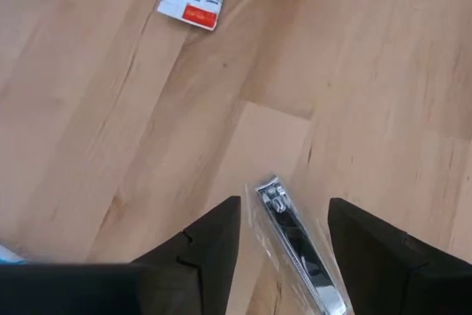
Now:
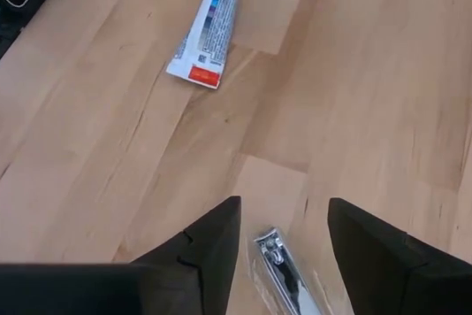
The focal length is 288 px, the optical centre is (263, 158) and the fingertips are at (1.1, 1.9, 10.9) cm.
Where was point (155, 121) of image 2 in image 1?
[147, 66]
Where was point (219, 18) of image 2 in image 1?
out of view
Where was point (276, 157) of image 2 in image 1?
[277, 104]
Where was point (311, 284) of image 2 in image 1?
[314, 231]
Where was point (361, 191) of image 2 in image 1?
[367, 141]
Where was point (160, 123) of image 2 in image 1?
[153, 67]
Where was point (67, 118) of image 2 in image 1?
[52, 63]
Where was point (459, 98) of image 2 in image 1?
out of view
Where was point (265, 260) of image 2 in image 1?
[266, 209]
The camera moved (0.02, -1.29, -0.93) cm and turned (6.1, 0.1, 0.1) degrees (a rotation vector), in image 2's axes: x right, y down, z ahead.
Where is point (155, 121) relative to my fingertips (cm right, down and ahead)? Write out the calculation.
Same point in image 1: (147, 66)
Lens distortion: small
With the camera's turn undone = (147, 66) rotated by (-6.1, -0.1, -0.1) degrees = (149, 99)
Shift in y = 99 − 121 = -22 px
Pixels from centre = 99 − 158 = -59 px
Depth = (focal length × move down − pixels from centre × move ahead) / shift = (288 × (-1.29) − (-59) × (-0.93)) / (-22) = (-371.52 − 54.87) / (-22) = -426.39 / (-22) = 19.4 cm
Right of the camera = (x − centre x) × depth / focal length = (155 − 263) × 19.4 / 288 = -7.3 cm
Down from the camera = (y − centre y) × depth / focal length = (121 − 158) × 19.4 / 288 = -2.5 cm
Offset = (right, down, depth) − fingertips = (-7.3, -2.5, 19.4) − (1.1, 1.9, 10.9) = (-8.4, -4.4, 8.5) cm
Would closing now pinch that exact spot? no
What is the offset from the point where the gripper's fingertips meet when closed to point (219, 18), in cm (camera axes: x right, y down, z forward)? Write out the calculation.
Same point in image 1: out of view, so can't triangulate
Depth ≈ 19.4 cm
Right of the camera ≈ -3.0 cm
Down from the camera ≈ -9.6 cm
Offset = (right, down, depth) − fingertips = (-3.0, -9.6, 19.4) − (1.1, 1.9, 10.9) = (-4.1, -11.5, 8.5) cm
Would closing now pinch that exact spot? no
